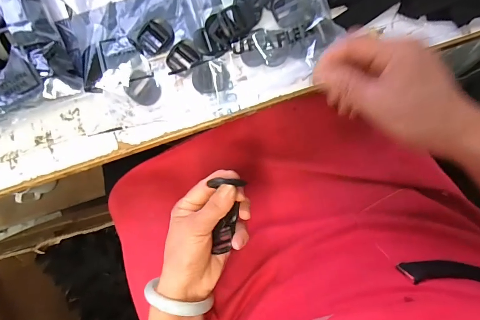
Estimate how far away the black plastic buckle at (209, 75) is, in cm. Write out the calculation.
Edges: (191, 77), (230, 77)
Actual span ≈ 4.3 cm
Apparent span = 230 − 191 = 39 px
Focal length ≈ 320 px
Depth = focal length × actual span ÷ apparent span = 320 × 4.3 ÷ 39 = 35.3 cm
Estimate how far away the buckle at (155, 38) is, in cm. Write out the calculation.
Edges: (136, 38), (174, 38)
Actual span ≈ 4.2 cm
Apparent span = 174 − 136 = 38 px
Depth = focal length × actual span ÷ apparent span = 320 × 4.2 ÷ 38 = 35.4 cm
